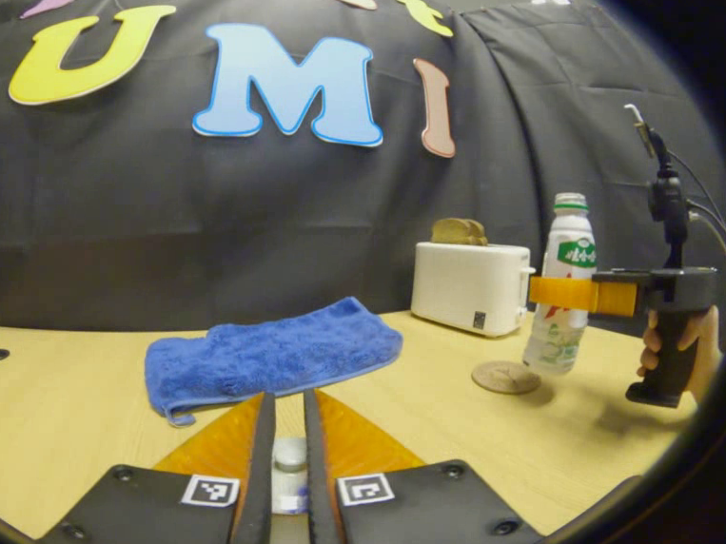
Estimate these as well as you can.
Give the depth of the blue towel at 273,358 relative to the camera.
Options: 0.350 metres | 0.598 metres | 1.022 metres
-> 0.350 metres
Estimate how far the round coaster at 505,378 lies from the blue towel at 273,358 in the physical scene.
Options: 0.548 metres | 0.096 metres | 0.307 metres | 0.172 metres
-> 0.307 metres
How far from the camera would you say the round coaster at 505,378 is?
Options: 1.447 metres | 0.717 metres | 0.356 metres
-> 0.356 metres
